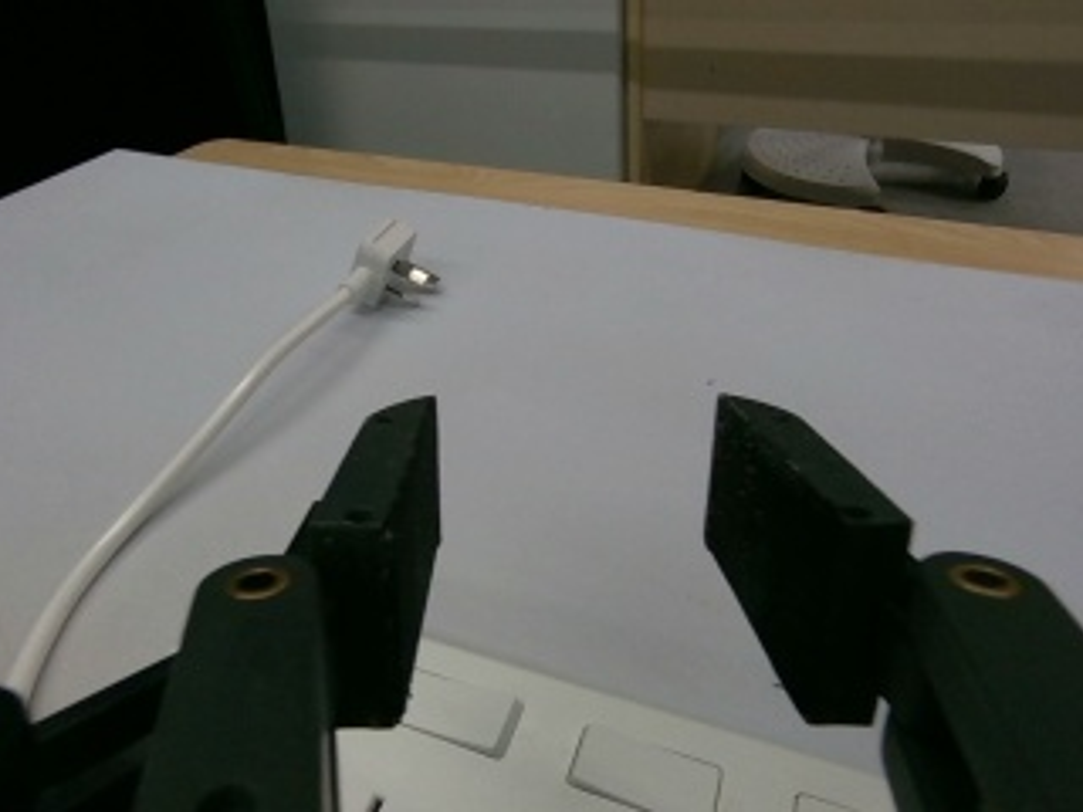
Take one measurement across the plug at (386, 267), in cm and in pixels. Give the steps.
True size ≈ 3.8 cm
Opposite edges: (370, 234), (404, 303)
Size in pixels = √((404 − 370)² + (303 − 234)²) = 77 px
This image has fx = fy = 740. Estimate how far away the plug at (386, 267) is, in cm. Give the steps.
Distance from the camera = focal length × true size / size in pixels = 740 × 3.8 / 77 = 36.5 cm
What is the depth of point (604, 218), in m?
0.414
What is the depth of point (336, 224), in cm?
44.2
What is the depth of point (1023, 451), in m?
0.246
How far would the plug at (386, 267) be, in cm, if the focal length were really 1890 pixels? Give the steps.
Distance from the camera = focal length × true size / size in pixels = 1890 × 3.8 / 77 = 93.3 cm
